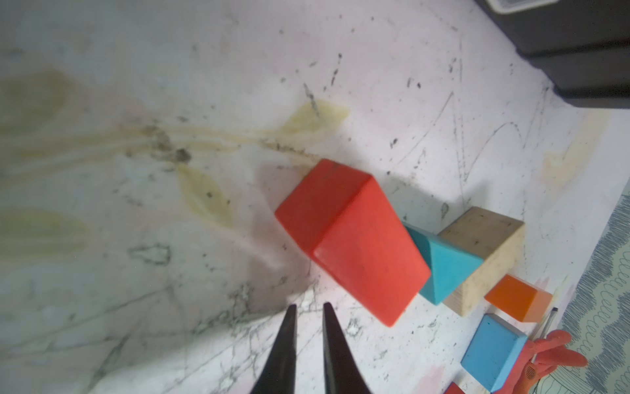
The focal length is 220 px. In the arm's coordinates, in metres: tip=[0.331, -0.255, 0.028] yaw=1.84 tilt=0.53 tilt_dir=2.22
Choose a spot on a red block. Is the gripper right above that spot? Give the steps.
Red block: at (340, 219)
Where the gripper would land: (300, 301)
Error right in the picture ~ -0.002 m
Error up in the picture ~ 0.050 m
Picture right, in the arm's axes = (cos(yaw), sin(yaw)) = (cos(1.84), sin(1.84)) = (-0.266, 0.964)
Picture up, in the arm's axes = (-sin(yaw), cos(yaw)) = (-0.964, -0.266)
Move = error right * picture right + error up * picture up = -0.002 * (-0.266, 0.964) + 0.050 * (-0.964, -0.266) = (-0.048, -0.015) m
New position = tip + move = (0.331, -0.255) + (-0.048, -0.015) = (0.283, -0.270) m
Distance to move = sqrt((-0.048)**2 + (-0.015)**2) = 0.050 m
Lined up (within 0.02 m)? 0.050 >= 0.02, so no
